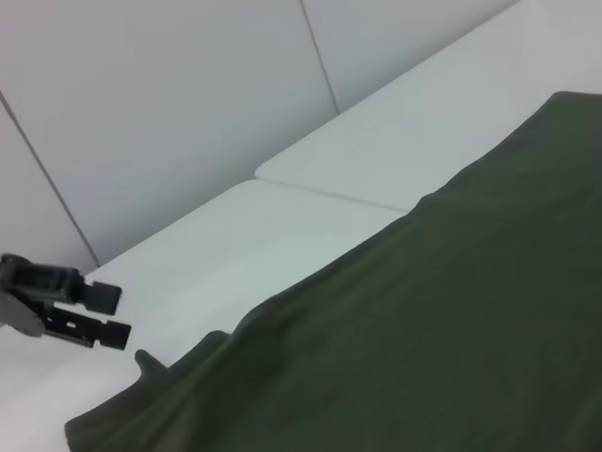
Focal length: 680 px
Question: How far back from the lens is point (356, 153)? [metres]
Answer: 0.810 m

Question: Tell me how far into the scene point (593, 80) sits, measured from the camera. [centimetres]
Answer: 74.6 cm

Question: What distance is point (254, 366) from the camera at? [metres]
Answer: 0.493 m

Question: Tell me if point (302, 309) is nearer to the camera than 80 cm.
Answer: yes

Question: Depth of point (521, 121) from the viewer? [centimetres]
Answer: 72.3 cm

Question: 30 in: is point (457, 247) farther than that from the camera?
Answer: no

